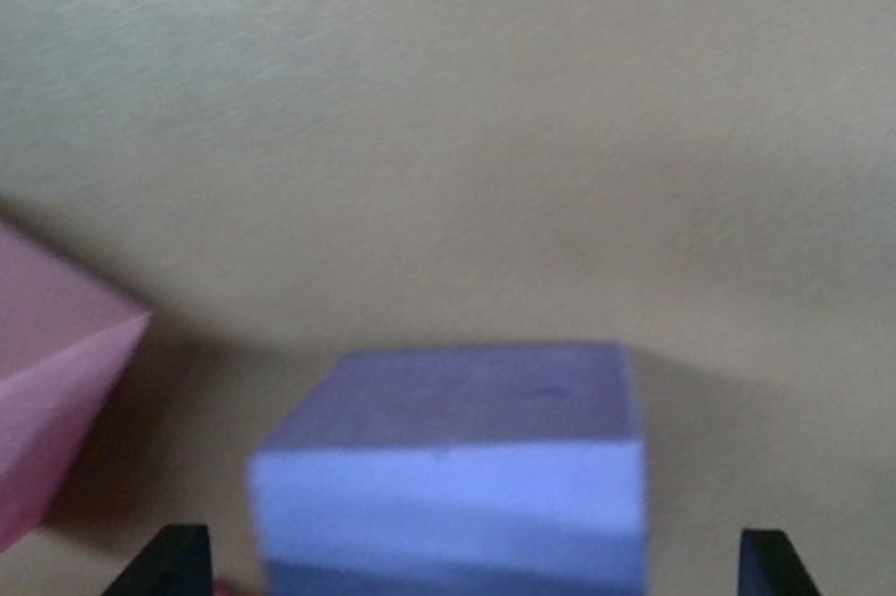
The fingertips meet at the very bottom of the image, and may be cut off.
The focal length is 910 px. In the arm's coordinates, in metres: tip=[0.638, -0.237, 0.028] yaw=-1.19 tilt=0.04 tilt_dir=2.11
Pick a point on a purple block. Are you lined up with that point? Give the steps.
Purple block: at (457, 580)
Where the gripper would land: (474, 579)
Gap right in the picture ≈ 0.000 m
Gap up in the picture ≈ 0.012 m
Picture right, in the arm's axes = (cos(yaw), sin(yaw)) = (cos(-1.19), sin(-1.19)) = (0.372, -0.928)
Picture up, in the arm's axes = (-sin(yaw), cos(yaw)) = (0.928, 0.372)
Move = gap right * picture right + gap up * picture up = 0.000 * (0.372, -0.928) + 0.012 * (0.928, 0.372) = (0.011, 0.004) m
New position = tip + move = (0.638, -0.237) + (0.011, 0.004) = (0.649, -0.233) m
Distance to move = sqrt(0.011^2 + 0.004^2) = 0.012 m
Lined up (within 0.02 m)? 0.012 < 0.02, so yes
